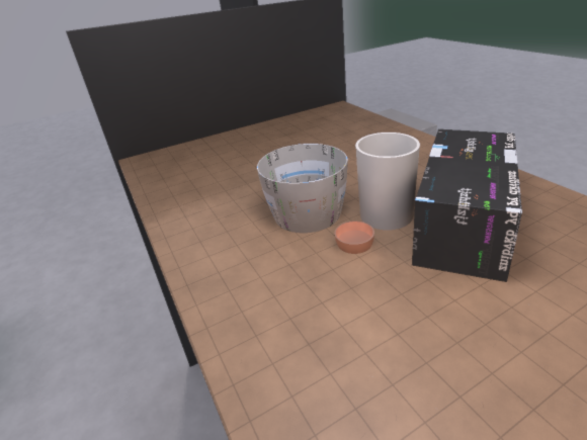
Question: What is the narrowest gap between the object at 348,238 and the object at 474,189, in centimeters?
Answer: 6

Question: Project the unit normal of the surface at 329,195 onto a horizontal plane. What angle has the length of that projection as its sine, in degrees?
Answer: 83

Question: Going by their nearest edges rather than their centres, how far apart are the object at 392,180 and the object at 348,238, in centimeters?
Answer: 2

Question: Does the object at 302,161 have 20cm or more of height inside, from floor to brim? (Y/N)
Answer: N.

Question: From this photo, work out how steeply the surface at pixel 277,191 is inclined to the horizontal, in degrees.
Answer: 85

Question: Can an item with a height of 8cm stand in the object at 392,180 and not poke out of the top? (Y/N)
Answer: Y.

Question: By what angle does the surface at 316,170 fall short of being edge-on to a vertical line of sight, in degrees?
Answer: 9

